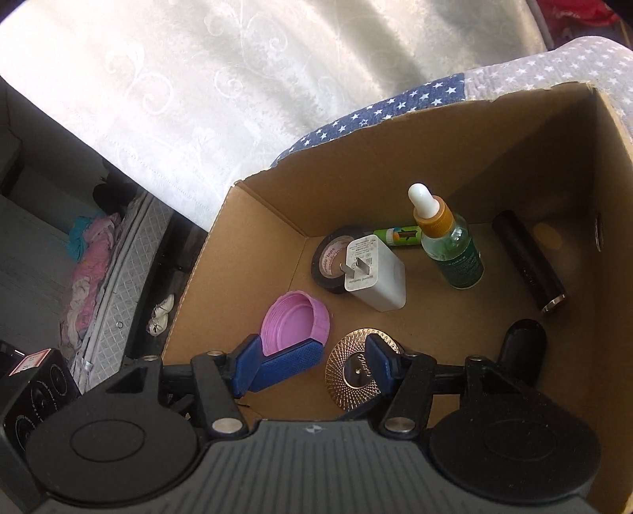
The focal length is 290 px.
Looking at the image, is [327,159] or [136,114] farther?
[136,114]

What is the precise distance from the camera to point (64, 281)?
2.684 m

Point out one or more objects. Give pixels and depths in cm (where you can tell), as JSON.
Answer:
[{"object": "upturned pink plastic cap", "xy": [295, 322], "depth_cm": 29.4}, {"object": "open brown cardboard box", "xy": [617, 277]}, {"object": "white bulb", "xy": [424, 201], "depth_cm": 14.1}, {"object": "dark cylindrical tube", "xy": [528, 261], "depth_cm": 15.5}, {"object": "white wall charger standing prongs-up", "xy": [374, 273], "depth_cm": 20.0}]

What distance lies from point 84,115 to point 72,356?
201.3 cm

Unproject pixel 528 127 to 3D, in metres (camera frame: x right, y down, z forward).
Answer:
(0.115, -0.077, 0.114)

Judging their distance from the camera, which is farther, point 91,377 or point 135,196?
point 135,196

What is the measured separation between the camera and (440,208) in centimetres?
14.6

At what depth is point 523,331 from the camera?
14.4cm

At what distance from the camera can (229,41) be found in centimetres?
37.8

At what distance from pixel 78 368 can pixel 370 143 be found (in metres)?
1.913

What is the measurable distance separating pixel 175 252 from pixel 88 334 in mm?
858

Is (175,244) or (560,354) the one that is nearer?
(560,354)

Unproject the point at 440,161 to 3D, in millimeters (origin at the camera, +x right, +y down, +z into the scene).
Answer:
(81, -70, 169)

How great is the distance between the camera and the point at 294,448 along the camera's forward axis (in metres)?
0.051

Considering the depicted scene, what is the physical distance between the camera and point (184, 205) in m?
0.388

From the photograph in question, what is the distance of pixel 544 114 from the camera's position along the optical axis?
101mm

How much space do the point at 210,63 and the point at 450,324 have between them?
514 millimetres

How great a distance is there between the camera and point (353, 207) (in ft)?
0.841
